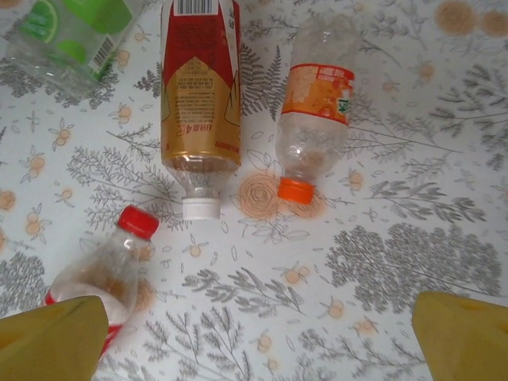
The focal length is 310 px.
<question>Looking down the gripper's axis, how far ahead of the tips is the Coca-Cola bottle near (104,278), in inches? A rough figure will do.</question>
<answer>6 in</answer>
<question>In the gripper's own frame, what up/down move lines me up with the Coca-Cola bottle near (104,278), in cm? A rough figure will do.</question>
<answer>Down 11 cm</answer>
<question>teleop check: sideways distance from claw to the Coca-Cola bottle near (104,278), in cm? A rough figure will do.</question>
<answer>Left 14 cm</answer>
